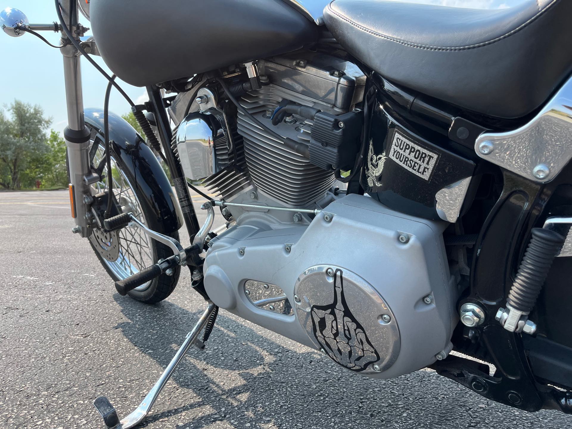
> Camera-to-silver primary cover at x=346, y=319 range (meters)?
1.24 metres
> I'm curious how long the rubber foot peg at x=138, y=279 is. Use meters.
0.12 metres
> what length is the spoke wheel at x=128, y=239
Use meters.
0.59 metres
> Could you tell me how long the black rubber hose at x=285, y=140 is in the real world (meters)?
0.26 metres
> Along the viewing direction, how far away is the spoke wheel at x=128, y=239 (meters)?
2.10 metres
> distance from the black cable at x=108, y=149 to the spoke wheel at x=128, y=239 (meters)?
0.40 metres
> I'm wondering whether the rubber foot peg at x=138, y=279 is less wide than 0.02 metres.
No
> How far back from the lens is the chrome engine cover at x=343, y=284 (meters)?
1.22 metres
